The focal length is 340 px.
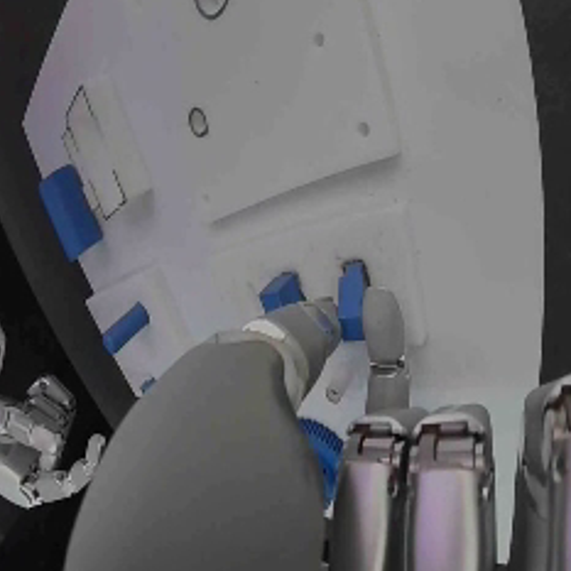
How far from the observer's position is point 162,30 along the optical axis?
0.495 ft

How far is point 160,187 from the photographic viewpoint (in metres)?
0.200

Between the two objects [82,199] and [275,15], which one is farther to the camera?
[82,199]

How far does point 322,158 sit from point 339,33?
1.51 inches

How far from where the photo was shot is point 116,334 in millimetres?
227

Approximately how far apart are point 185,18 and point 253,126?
0.187ft

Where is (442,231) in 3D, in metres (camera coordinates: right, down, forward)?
(0.060, -0.019, 0.121)

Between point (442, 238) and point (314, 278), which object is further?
point (314, 278)

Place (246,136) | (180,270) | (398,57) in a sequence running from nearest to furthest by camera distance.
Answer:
(398,57) < (246,136) < (180,270)

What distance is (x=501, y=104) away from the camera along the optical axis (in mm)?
93

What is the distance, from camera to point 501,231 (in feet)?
0.352

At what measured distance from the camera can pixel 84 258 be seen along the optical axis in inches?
11.88

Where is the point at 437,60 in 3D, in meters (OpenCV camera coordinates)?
(0.049, -0.064, 0.100)

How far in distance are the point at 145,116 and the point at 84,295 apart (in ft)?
0.782

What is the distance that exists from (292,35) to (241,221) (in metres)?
0.080

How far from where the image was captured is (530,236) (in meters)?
0.102

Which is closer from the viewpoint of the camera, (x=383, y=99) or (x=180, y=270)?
(x=383, y=99)

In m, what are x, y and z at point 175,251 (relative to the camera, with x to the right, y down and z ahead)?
(-0.072, -0.020, 0.217)

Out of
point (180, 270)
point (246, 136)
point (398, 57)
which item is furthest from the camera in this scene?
point (180, 270)

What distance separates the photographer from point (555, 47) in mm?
79

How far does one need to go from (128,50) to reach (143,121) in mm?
35

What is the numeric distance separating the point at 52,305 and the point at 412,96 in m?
0.500

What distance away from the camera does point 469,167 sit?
0.350 ft
